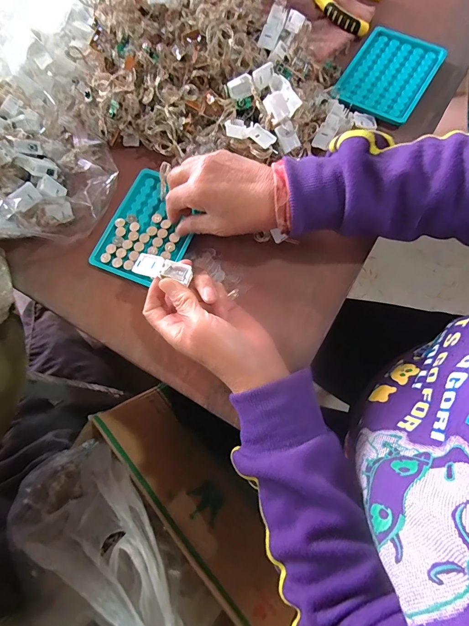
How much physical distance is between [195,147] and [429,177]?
24.0 centimetres

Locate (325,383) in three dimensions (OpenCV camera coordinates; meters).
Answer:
(0.157, 0.121, 0.580)

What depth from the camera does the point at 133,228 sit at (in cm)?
37.0

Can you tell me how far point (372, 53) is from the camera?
42.7 centimetres

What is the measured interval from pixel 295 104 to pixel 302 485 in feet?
1.16

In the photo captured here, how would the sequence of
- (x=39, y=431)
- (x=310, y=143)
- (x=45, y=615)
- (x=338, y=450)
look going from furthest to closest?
1. (x=39, y=431)
2. (x=45, y=615)
3. (x=310, y=143)
4. (x=338, y=450)

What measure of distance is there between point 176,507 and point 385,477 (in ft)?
1.26

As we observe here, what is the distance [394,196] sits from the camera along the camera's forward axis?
10.44 inches

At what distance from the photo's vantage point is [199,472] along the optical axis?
57.0cm

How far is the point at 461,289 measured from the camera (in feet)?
3.44

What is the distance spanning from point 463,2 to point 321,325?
0.52 m

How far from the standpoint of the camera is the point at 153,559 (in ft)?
1.20

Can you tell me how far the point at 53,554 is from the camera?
0.49m

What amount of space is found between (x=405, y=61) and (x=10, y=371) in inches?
25.16

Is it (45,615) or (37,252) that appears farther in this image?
(45,615)

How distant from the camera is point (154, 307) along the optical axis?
0.31 metres

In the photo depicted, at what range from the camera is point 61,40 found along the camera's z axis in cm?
44.9

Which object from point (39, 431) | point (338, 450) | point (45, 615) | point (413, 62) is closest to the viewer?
point (338, 450)

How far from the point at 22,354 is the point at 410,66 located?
63.4 cm

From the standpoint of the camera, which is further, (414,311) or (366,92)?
(414,311)

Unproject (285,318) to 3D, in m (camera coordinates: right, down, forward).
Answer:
(0.051, 0.006, 0.336)

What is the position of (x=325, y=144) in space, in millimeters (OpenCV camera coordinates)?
(102, -189, 377)

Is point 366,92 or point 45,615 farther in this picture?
point 45,615
